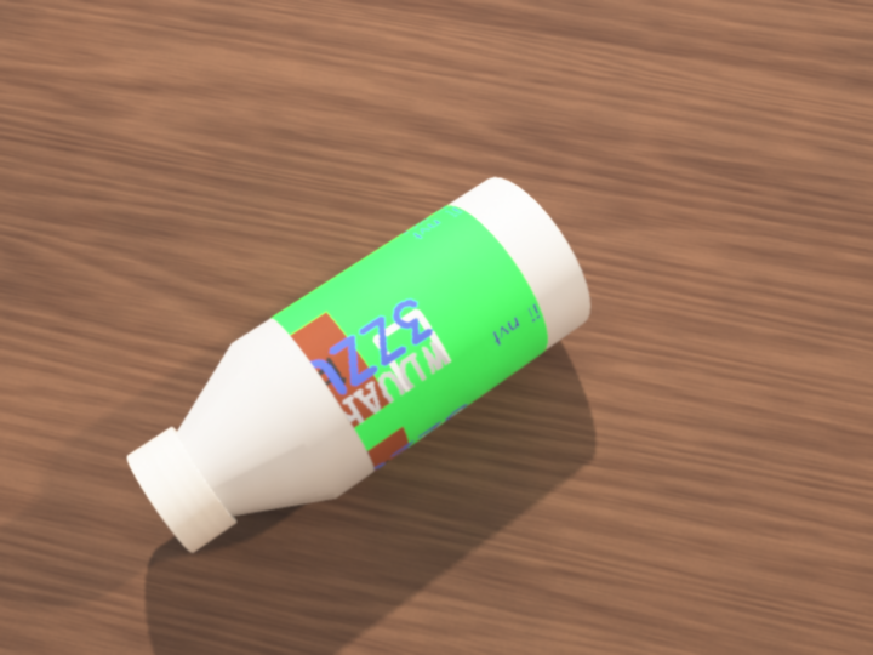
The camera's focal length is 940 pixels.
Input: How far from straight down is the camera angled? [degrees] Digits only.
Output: 25
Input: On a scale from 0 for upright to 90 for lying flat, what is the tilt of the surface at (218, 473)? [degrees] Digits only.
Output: 52
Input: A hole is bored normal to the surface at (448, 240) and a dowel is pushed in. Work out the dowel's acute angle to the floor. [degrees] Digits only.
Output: 74
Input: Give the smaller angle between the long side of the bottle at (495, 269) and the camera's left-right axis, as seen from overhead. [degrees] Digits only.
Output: 36
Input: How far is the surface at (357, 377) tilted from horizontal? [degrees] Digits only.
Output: 24
